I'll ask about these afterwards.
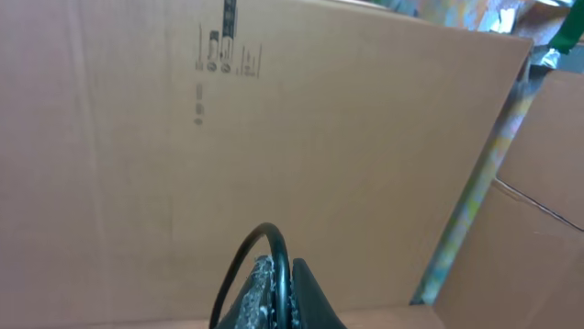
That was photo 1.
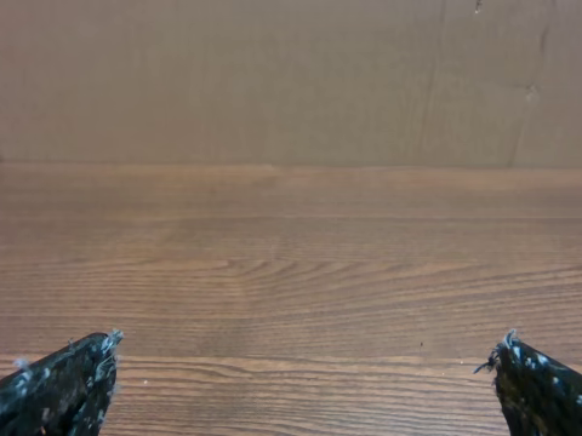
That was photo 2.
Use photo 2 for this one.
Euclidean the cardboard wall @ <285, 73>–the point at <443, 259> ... 341mm
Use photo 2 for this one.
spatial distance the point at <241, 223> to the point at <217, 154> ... 198mm
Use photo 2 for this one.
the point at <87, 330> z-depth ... 332mm
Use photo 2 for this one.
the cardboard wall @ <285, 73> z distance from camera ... 563mm
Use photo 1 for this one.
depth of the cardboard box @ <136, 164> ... 563mm
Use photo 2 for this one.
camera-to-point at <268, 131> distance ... 606mm
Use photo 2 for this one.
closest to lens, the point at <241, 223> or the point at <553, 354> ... The point at <553, 354>
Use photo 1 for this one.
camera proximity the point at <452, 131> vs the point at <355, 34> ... The point at <355, 34>
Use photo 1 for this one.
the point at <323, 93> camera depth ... 570mm
